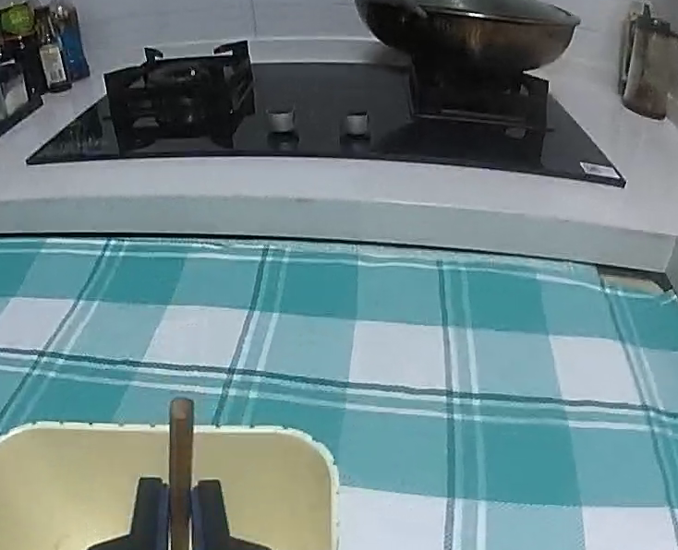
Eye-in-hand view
pixel 514,342/pixel 303,448 closer to camera: Pixel 303,448.
viewer distance to pixel 573,45: 994 millimeters.
pixel 603,390 depth estimate: 438 millimeters.
pixel 309,303 observed depth: 515 millimeters.
farther from lens, pixel 85,471 or pixel 75,303: Pixel 75,303.
